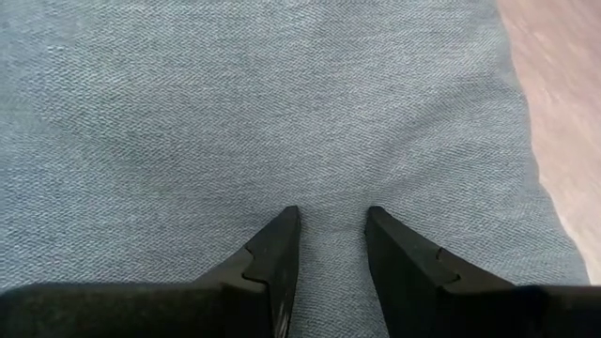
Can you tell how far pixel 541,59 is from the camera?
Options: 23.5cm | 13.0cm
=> 13.0cm
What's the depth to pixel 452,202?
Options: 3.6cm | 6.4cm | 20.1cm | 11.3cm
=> 11.3cm
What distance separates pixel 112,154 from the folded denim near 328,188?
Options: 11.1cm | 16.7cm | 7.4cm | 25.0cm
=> 7.4cm
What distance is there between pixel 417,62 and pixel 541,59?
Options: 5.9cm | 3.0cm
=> 5.9cm
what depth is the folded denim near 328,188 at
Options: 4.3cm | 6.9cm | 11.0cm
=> 11.0cm
